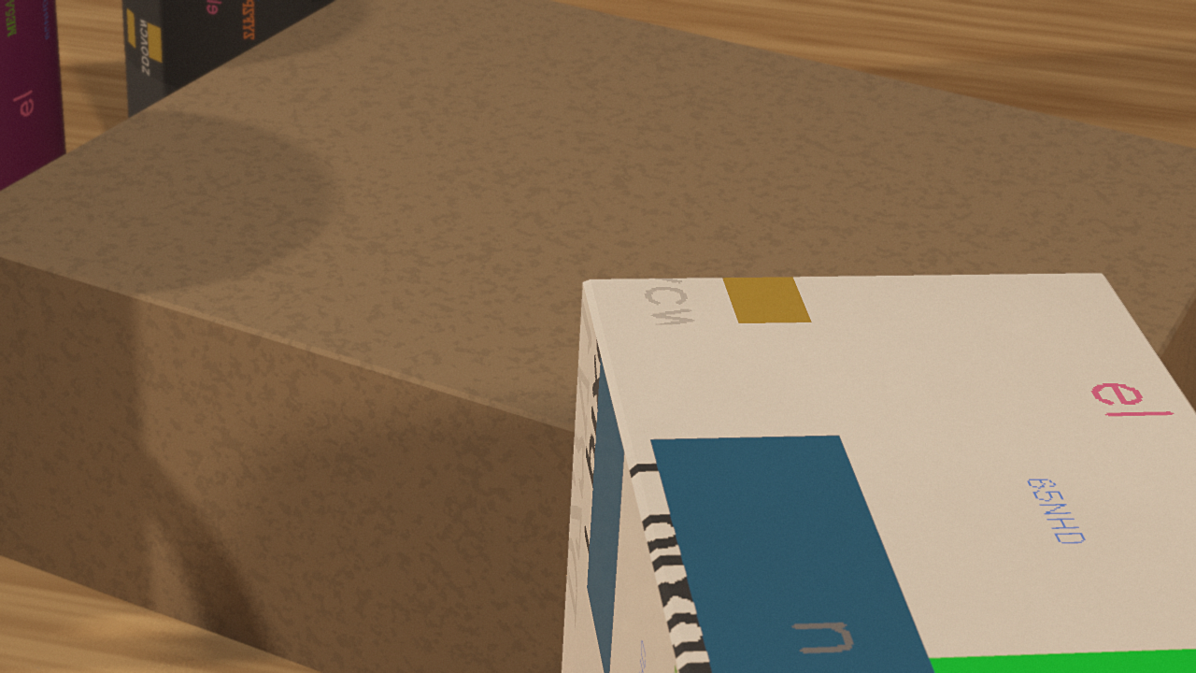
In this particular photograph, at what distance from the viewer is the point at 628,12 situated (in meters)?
0.800

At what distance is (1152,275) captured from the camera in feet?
1.561

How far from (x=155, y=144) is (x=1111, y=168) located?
21.5 cm

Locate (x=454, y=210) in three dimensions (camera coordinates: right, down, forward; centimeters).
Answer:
(-3.0, -2.7, 48.5)

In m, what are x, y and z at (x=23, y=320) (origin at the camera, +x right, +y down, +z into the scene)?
(-0.116, -0.003, 0.463)

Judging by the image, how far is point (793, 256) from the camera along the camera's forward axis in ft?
1.558

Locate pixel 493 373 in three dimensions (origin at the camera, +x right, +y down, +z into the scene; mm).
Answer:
(-19, 7, 427)

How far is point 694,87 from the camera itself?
0.550 m

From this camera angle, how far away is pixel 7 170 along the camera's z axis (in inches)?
21.86

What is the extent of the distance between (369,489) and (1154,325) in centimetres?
15.9

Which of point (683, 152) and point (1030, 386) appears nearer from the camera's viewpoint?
point (1030, 386)

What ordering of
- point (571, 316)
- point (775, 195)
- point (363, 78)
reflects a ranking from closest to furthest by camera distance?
point (571, 316)
point (775, 195)
point (363, 78)

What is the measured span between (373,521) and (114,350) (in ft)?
0.207

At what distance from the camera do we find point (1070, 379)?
264mm

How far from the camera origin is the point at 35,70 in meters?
0.554

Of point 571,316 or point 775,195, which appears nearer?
point 571,316

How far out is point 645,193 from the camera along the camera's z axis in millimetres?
498

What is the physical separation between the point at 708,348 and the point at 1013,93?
509 millimetres

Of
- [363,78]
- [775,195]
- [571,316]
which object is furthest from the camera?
[363,78]

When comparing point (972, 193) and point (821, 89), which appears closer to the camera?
point (972, 193)

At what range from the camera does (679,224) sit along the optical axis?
485 millimetres

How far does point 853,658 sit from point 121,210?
0.294 m

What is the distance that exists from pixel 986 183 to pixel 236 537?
7.18 inches
